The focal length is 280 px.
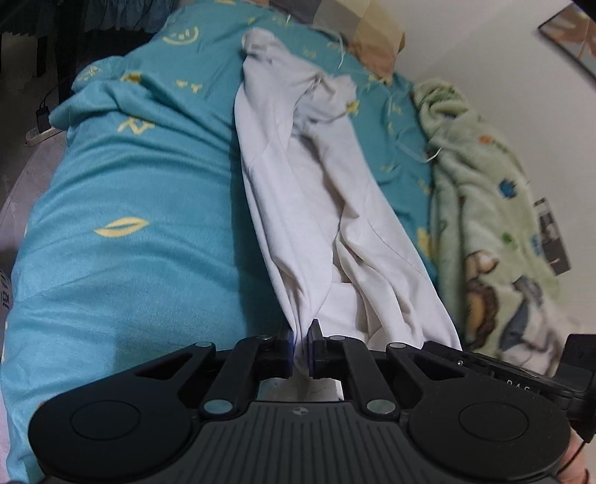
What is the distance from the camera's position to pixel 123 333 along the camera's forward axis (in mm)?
189

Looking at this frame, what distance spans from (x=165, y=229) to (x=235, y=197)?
0.303 feet

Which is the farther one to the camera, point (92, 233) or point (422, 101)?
point (422, 101)

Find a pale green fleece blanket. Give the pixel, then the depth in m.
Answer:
(484, 223), 0.452 m

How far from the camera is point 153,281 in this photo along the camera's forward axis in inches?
8.51

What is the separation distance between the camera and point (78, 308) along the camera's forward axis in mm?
176

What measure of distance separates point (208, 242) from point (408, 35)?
144.0 cm

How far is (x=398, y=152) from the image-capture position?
2.050ft

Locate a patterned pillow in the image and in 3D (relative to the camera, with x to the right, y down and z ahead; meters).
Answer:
[372, 33], at (0.278, -0.872, 0.779)

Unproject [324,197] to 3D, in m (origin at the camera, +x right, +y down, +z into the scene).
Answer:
(0.029, -0.075, 0.330)

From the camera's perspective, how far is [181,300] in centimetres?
22.5

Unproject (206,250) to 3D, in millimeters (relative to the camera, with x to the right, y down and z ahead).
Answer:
(-89, -9, 253)

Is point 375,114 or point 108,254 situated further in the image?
point 375,114

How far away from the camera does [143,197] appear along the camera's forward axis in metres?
0.239

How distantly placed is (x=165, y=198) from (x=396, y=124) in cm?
69.0

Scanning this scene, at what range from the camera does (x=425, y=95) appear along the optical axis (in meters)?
0.806

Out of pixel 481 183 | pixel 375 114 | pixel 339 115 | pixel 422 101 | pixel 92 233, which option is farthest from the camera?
pixel 422 101

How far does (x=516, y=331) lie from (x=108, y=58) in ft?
2.824

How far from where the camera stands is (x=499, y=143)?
0.557 m

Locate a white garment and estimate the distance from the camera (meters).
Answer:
(317,178), 0.344 meters

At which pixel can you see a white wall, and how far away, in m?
(502, 75), 0.757 m

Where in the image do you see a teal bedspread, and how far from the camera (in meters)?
[141, 185], 0.242 meters
